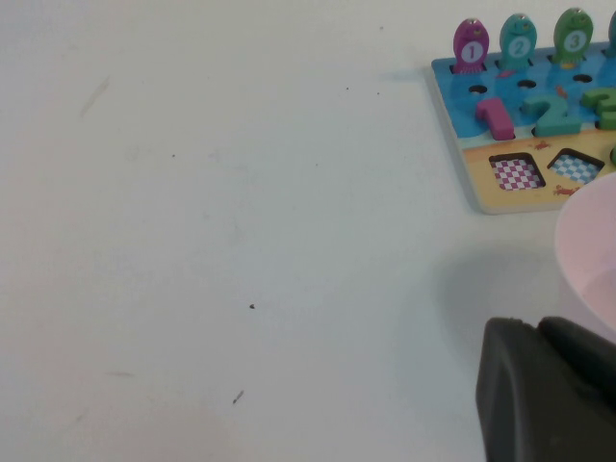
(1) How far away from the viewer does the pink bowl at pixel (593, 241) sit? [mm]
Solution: 313 millimeters
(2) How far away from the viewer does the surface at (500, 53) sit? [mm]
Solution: 495 millimeters
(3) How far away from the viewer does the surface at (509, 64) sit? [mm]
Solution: 475 millimeters
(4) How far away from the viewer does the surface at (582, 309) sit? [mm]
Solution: 247 millimeters
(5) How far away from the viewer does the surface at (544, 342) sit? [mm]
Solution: 103 millimeters
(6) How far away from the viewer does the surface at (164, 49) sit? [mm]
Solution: 561 millimeters
